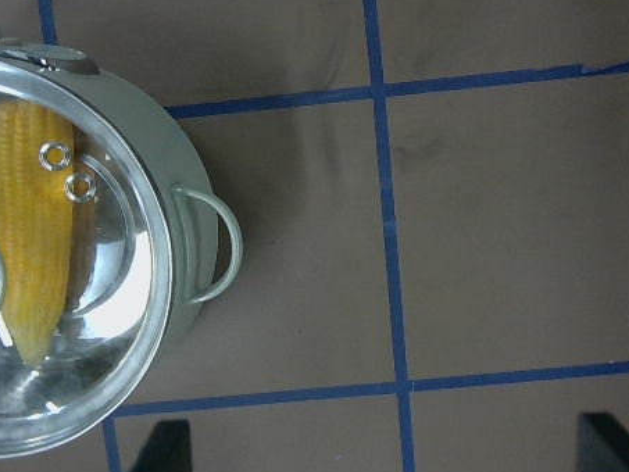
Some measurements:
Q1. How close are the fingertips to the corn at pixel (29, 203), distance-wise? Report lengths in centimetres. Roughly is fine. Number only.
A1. 33

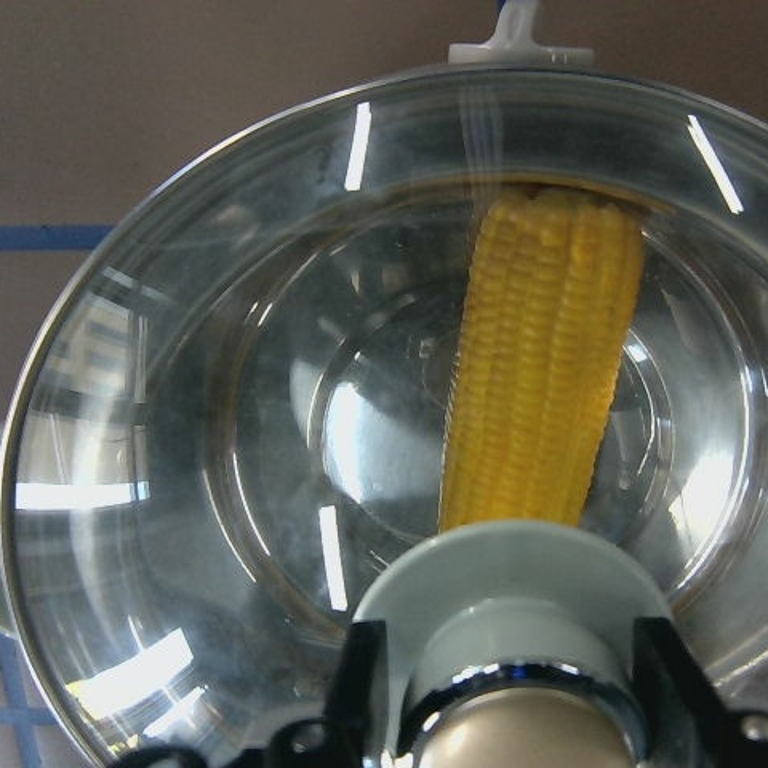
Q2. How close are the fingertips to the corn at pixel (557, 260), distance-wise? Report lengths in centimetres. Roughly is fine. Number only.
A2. 10

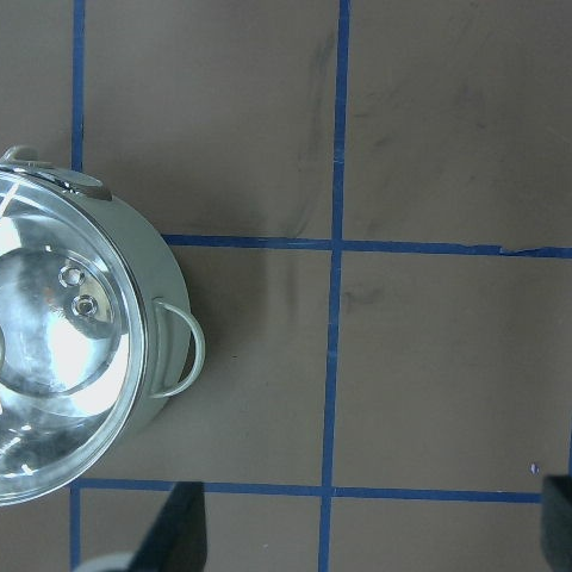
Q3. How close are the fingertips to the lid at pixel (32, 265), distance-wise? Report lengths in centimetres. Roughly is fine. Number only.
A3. 41

